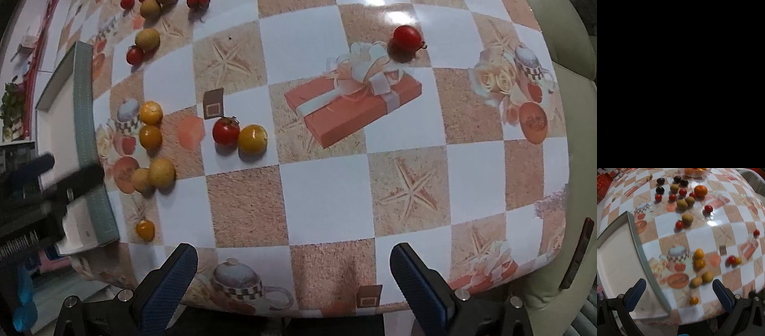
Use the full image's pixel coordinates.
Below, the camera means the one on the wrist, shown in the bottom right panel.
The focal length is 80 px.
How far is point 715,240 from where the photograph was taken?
0.603 feet

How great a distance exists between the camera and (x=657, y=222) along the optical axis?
190 mm

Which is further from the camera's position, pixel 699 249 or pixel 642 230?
pixel 642 230

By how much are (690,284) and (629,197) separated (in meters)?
0.35

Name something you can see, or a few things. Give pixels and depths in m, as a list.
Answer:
- small orange fruit (694, 300): 0.165 m
- empty grey tray (617, 266): 0.182 m

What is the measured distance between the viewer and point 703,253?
0.558 feet

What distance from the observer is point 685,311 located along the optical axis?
0.17 m

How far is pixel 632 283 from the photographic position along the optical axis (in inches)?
7.02

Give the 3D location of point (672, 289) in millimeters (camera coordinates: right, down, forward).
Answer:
(-22, 94, 182)

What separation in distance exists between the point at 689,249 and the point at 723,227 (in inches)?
4.31

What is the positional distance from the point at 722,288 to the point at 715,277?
0.363ft

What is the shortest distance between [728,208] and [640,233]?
264 millimetres

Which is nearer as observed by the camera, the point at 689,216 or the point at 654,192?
the point at 689,216

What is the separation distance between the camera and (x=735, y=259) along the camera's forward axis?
0.16m

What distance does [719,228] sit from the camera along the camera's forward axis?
0.18 metres

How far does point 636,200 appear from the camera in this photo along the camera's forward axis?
196 millimetres

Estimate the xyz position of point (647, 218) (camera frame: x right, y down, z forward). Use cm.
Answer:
(-9.0, -9.3, 19.2)
